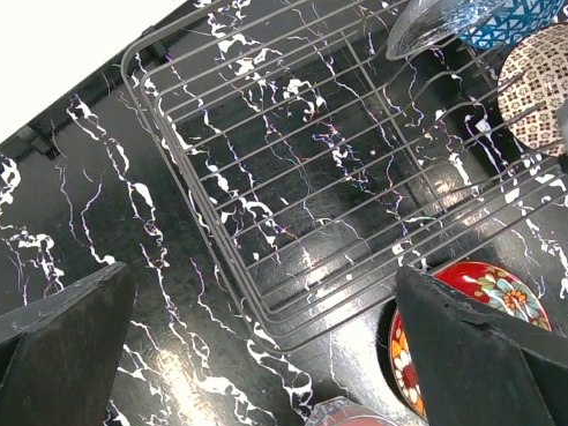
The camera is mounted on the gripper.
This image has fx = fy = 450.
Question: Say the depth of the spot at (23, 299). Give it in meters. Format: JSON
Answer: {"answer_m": 0.398}

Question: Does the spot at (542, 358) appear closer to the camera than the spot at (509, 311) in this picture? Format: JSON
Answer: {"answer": true}

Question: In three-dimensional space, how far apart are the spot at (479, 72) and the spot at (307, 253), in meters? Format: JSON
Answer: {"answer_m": 0.265}

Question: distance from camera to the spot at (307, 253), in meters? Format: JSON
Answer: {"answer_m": 0.430}

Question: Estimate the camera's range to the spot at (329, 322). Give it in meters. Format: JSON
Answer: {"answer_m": 0.423}

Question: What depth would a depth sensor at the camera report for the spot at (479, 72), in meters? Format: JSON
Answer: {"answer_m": 0.475}

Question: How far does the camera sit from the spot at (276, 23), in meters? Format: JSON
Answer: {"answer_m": 0.462}

